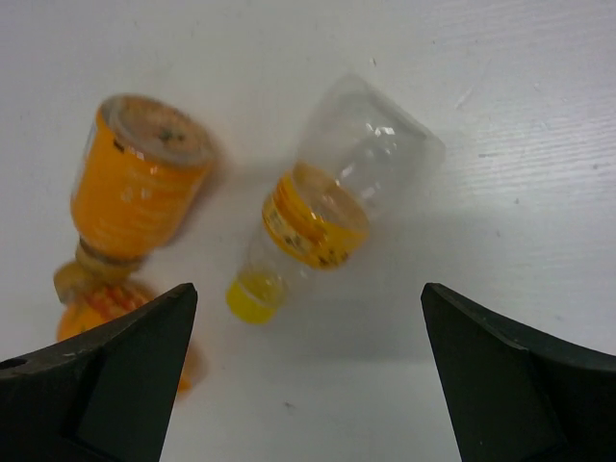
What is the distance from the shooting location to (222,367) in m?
0.273

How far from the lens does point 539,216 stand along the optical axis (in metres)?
0.203

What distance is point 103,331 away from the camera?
9.8 centimetres

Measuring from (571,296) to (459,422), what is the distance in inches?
5.27

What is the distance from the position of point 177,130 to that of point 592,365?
21.5 centimetres

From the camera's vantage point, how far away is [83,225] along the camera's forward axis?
219 millimetres

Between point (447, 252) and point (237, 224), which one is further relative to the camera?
point (237, 224)

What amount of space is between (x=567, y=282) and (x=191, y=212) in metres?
0.234

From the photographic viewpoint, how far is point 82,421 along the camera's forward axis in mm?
78

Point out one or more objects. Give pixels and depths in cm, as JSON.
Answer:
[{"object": "yellow cap", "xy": [252, 300], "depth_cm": 22.1}, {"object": "orange bottle", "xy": [136, 188], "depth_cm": 19.8}]

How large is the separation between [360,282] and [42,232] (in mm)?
261

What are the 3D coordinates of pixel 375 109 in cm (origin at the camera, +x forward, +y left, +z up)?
(22.0, -3.7, 7.2)

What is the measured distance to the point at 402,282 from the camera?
0.750 feet

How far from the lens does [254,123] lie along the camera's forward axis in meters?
0.242

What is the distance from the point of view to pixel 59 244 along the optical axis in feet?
0.992

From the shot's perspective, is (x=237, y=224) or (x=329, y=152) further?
(x=237, y=224)

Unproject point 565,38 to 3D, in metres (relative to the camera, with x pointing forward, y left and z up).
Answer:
(0.190, -0.128, 0.099)

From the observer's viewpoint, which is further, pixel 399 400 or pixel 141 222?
pixel 399 400
